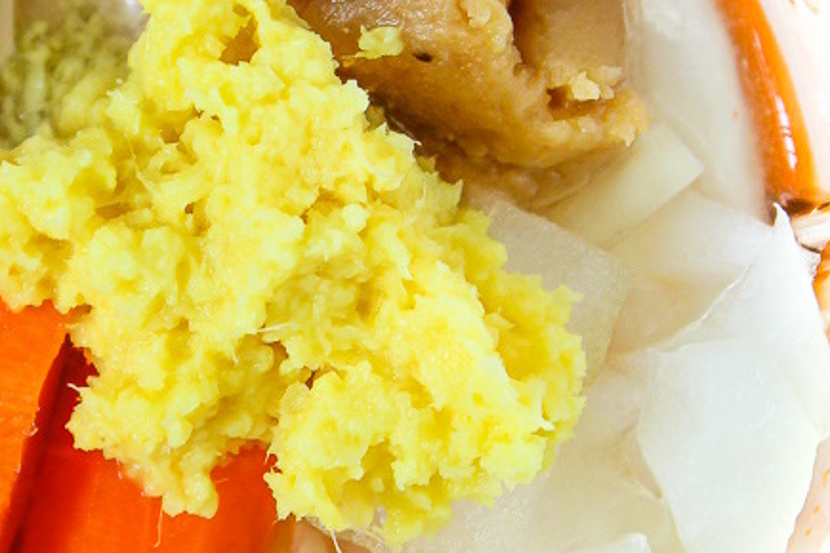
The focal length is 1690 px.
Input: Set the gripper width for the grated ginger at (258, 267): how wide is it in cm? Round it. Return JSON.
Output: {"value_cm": 3}
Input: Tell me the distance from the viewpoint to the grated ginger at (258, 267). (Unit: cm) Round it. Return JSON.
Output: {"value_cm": 10}
